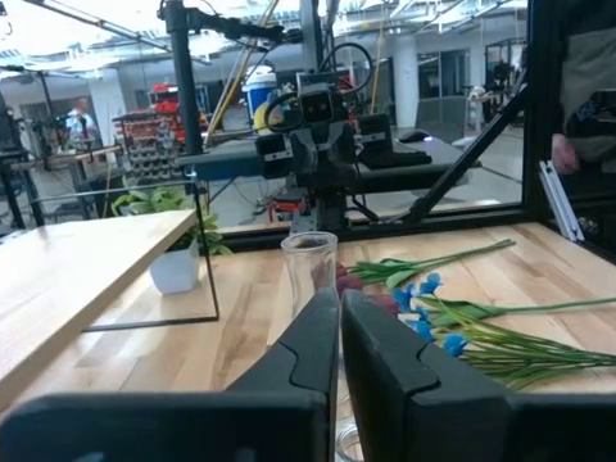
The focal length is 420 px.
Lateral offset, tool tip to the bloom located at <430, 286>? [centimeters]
The arm's lateral step to align the jaws with the bloom located at <430, 286> is 10.9 centimeters right.
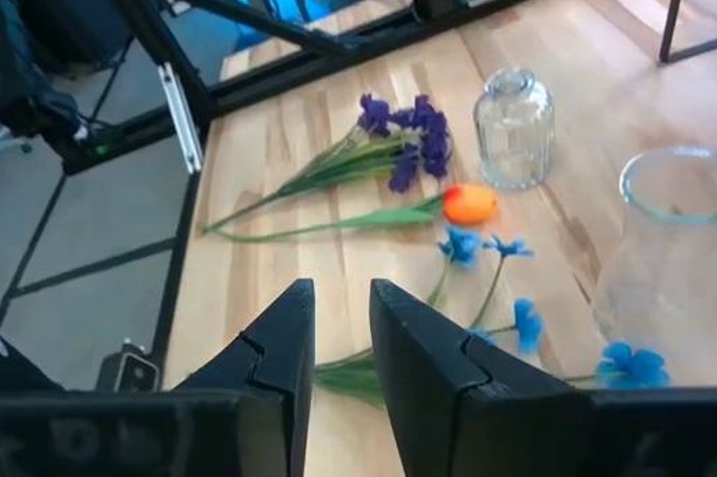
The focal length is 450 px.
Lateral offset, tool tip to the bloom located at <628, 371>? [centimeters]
The arm's lateral step to align the jaws with the bloom located at <628, 371> is 18.7 centimeters right.
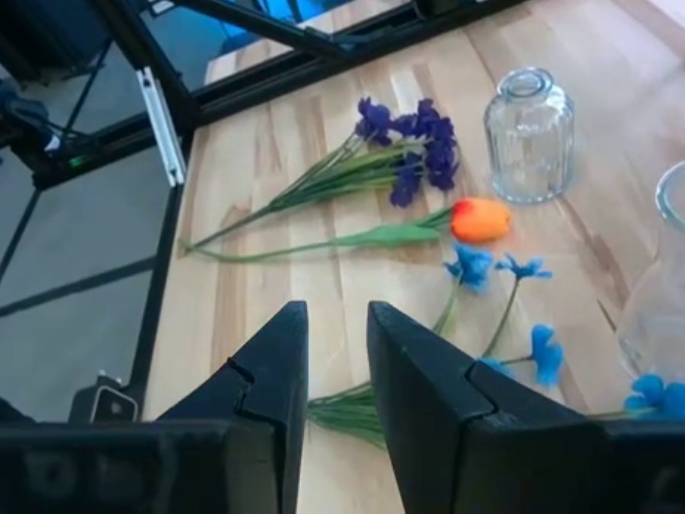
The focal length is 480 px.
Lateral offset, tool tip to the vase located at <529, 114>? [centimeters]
The arm's lateral step to align the jaws with the vase located at <529, 114> is 14.6 centimeters right.
